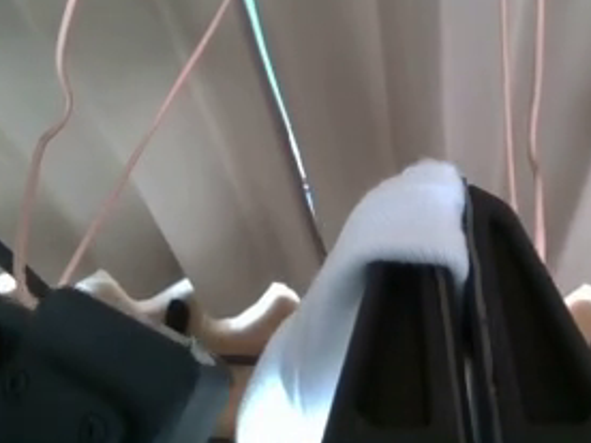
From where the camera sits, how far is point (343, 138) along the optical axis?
0.926 m

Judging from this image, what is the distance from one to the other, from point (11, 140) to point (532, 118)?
2.343ft

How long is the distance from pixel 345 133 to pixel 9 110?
1.440ft

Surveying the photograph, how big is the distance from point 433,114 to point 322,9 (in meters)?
0.185

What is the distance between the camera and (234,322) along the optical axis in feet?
4.908

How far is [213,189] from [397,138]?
321mm

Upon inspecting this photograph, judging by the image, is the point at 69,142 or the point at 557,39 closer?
the point at 557,39

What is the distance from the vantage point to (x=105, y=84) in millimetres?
870

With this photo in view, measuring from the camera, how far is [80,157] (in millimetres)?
1063

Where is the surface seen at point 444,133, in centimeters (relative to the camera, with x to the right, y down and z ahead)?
(18.2, -10.7, 84.1)

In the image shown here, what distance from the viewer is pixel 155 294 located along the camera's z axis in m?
1.546

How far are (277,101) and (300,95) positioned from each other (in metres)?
0.032

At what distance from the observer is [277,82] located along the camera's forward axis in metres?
0.805

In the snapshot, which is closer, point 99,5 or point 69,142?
point 99,5

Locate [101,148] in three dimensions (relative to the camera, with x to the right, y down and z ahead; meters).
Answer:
(-0.267, -0.102, 1.037)

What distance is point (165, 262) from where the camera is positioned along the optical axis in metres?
1.392

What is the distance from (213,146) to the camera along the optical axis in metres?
1.044

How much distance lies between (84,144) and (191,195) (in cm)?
16.9

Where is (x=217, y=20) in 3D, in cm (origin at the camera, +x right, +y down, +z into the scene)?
(-7.8, -20.8, 75.0)

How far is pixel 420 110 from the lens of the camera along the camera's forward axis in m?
0.841
